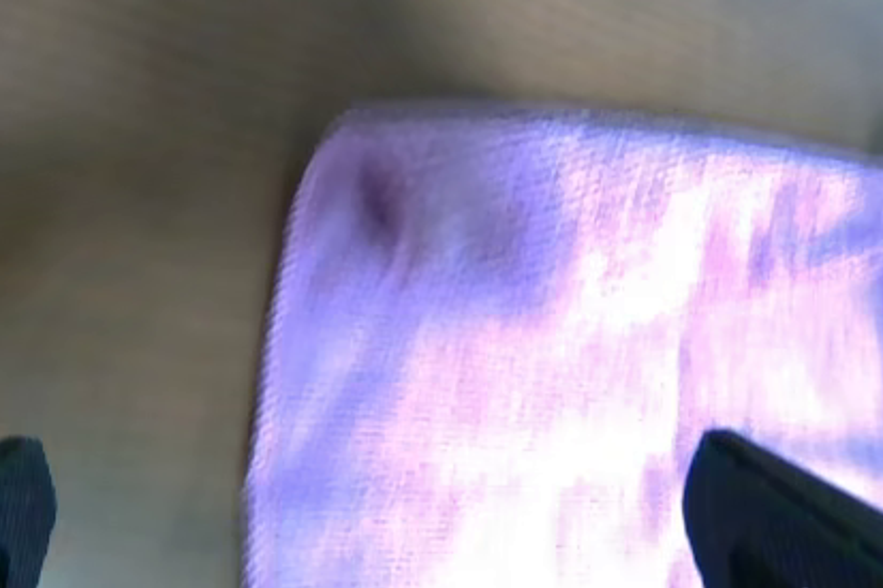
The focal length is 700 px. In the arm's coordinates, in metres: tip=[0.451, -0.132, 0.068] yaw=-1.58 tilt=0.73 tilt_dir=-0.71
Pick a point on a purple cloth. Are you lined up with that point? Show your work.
Purple cloth: at (586, 285)
Spot straight below the gripper: (187, 387)
Error right in the image ≈ 0.124 m
Error up in the image ≈ 0.024 m
Image right, in the arm's axes = (cos(yaw), sin(yaw)) = (cos(-1.58), sin(-1.58)) = (-0.009, -1.000)
Image up, in the arm's axes = (-sin(yaw), cos(yaw)) = (1.000, -0.009)
Move = error right × image right + error up × image up = 0.124 × (-0.009, -1.000) + 0.024 × (1.000, -0.009) = (0.023, -0.124) m
New position = tip + move = (0.451, -0.132) + (0.023, -0.124) = (0.474, -0.256) m
Length of the move = √(0.023² + (-0.124)²) = 0.126 m
Lined up (within 0.02 m)? 0.126 ≥ 0.02, so no
